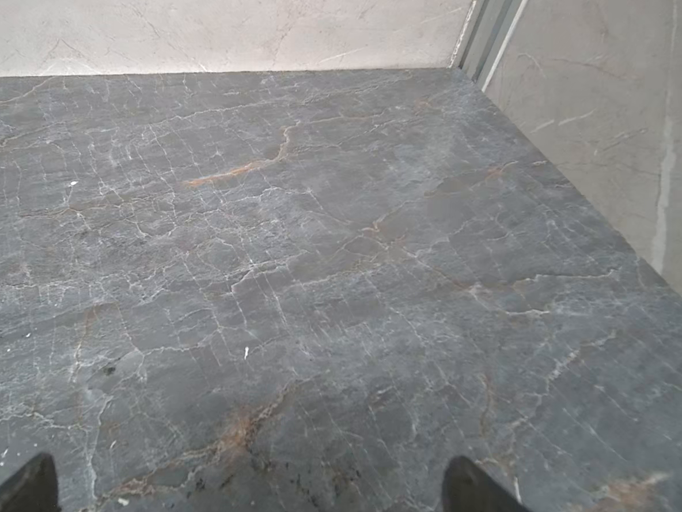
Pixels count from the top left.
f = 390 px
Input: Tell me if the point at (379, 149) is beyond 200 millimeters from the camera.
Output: yes
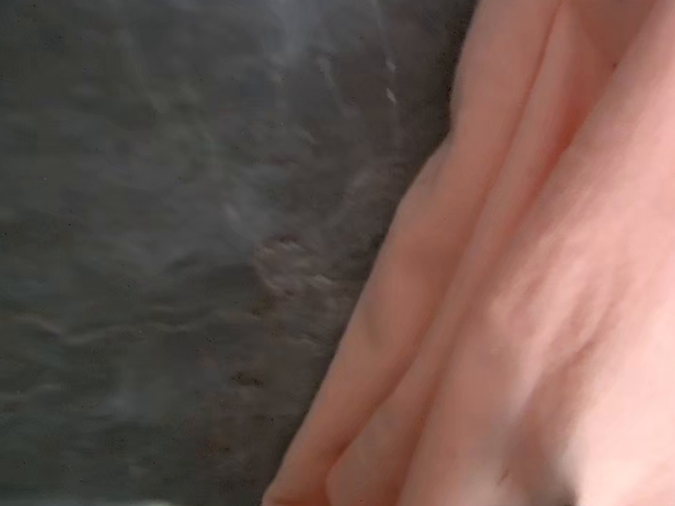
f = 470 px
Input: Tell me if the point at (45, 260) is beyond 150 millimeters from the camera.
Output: no
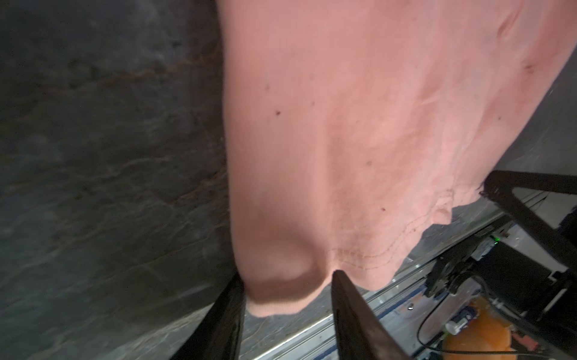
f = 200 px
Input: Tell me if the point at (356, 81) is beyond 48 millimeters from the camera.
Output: yes
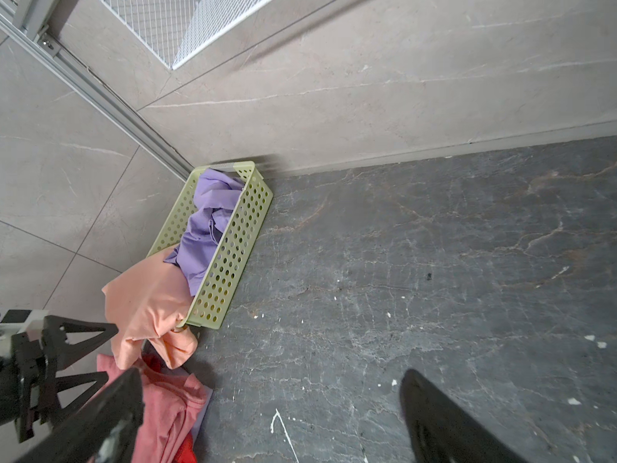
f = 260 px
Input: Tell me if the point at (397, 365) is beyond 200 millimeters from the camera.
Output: yes
